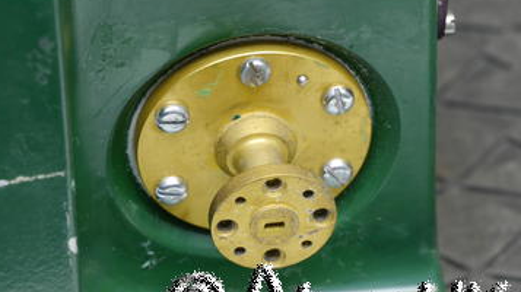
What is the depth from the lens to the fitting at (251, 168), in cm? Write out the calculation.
Opposite edges: (129, 145), (370, 145)
True size across the line of sight ≈ 3.7 cm
Size in pixels = 370 - 129 = 241 px
Focal length ≈ 4700 px
Depth = focal length × true size / size in pixels = 4700 × 3.7 / 241 = 72.2 cm
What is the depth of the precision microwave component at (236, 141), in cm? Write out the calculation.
Opposite edges: (129, 145), (370, 145)
True size across the line of sight ≈ 3.7 cm
Size in pixels = 370 - 129 = 241 px
Depth = focal length × true size / size in pixels = 4700 × 3.7 / 241 = 72.2 cm
